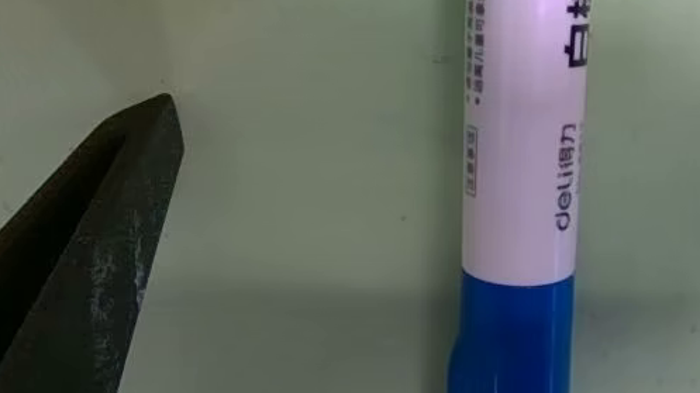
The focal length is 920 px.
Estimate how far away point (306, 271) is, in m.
0.135
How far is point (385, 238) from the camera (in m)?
0.134
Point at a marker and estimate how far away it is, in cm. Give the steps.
Position in the image: (526, 82)
Opposite edges: (466, 95), (585, 99)
Span in pixels = sqrt((585 - 466)**2 + (99 - 95)**2) = 119 px
Real span ~ 1.5 cm
Depth = focal length * real span / span in pixels = 920 * 1.5 / 119 = 11.6 cm
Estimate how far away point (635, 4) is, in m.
0.127
